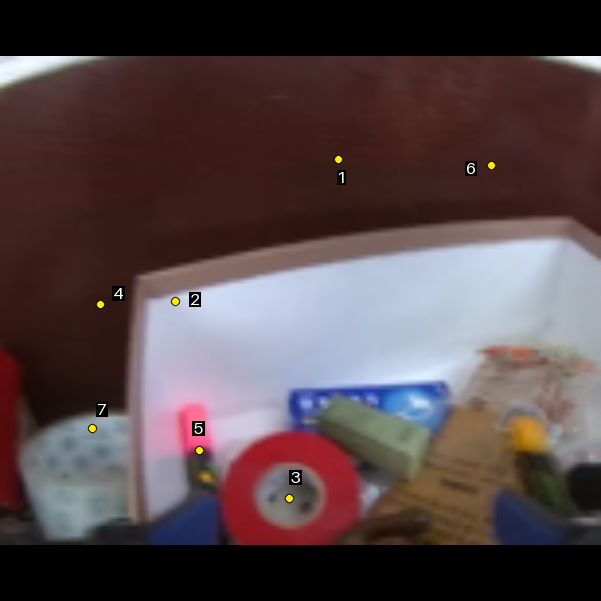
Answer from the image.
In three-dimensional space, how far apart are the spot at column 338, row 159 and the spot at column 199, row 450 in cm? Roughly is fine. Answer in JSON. {"result_cm": 20}
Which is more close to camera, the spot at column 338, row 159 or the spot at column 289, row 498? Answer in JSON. {"result": "spot at column 289, row 498"}
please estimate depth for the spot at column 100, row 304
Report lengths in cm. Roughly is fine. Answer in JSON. {"result_cm": 29}
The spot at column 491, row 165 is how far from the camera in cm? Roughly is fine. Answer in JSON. {"result_cm": 31}
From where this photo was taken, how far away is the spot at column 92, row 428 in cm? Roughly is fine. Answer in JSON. {"result_cm": 27}
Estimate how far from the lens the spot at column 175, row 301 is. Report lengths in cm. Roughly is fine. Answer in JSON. {"result_cm": 27}
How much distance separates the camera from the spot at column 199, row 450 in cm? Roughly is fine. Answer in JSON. {"result_cm": 28}
